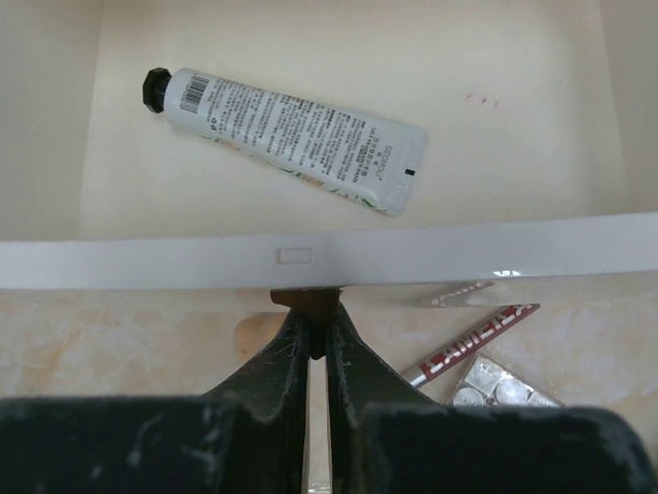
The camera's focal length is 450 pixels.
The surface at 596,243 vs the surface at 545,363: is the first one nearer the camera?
yes
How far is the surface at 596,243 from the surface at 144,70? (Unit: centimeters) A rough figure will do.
20 cm
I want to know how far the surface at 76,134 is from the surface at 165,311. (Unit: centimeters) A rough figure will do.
18 cm
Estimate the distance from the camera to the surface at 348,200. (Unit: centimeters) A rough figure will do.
18 cm
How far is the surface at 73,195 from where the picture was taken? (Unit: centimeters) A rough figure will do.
20 cm
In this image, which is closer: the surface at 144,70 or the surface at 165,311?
the surface at 144,70
